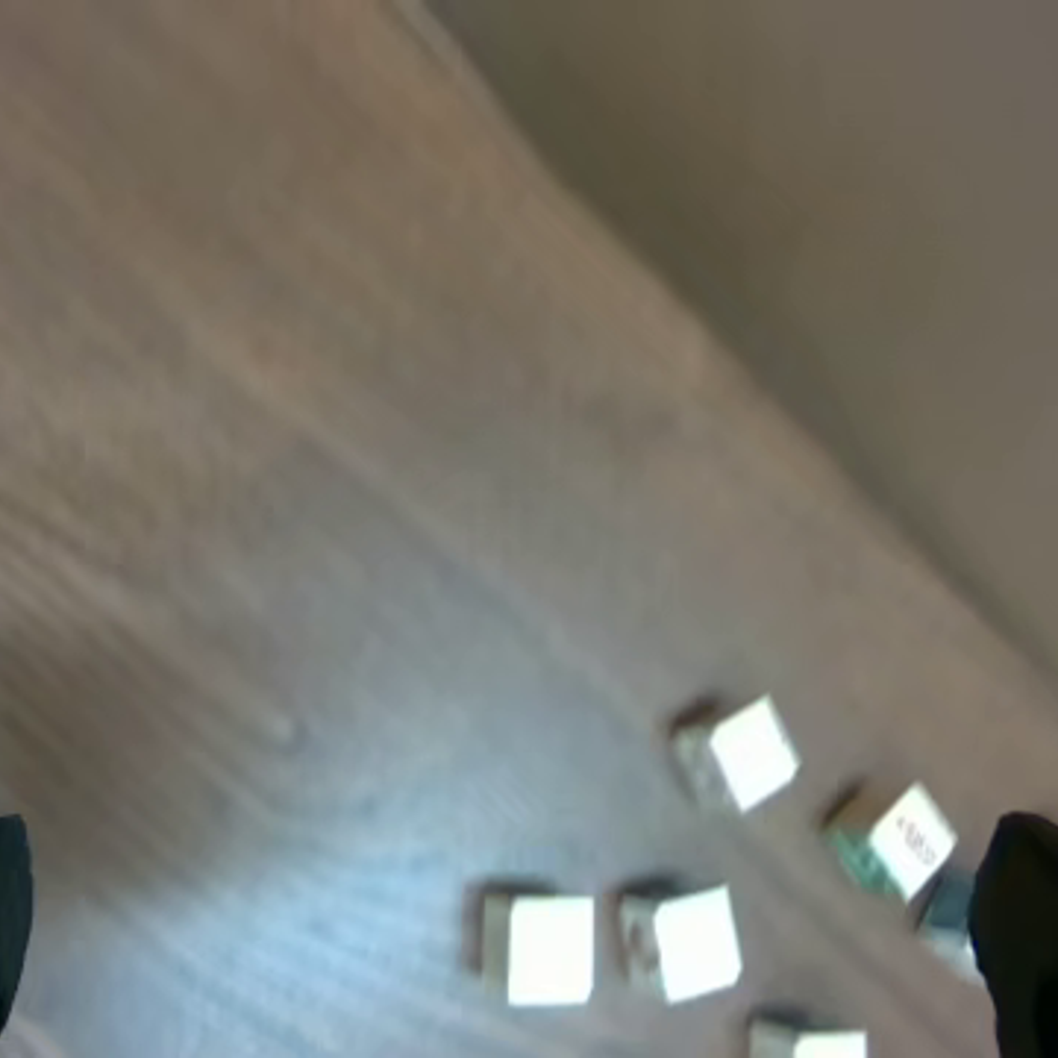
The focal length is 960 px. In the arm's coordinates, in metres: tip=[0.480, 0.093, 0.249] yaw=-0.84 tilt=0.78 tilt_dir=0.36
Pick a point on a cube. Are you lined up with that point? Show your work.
Cube: pixel (889, 833)
Where the gripper would land if lowered straight down: (207, 807)
Gap right in the picture ≈ 0.262 m
Gap up in the picture ≈ -0.009 m
Picture right, in the arm's axes = (cos(yaw), sin(yaw)) = (cos(-0.84), sin(-0.84)) = (0.667, -0.745)
Picture up, in the arm's axes = (-sin(yaw), cos(yaw)) = (0.745, 0.667)
Move = gap right * picture right + gap up * picture up = 0.262 * (0.667, -0.745) + (-0.009) * (0.745, 0.667) = (0.168, -0.201) m
New position = tip + move = (0.480, 0.093) + (0.168, -0.201) = (0.648, -0.108) m
Distance to move = sqrt(0.168^2 + (-0.201)^2) = 0.262 m
Lined up (within 0.02 m)? 0.262 >= 0.02, so no
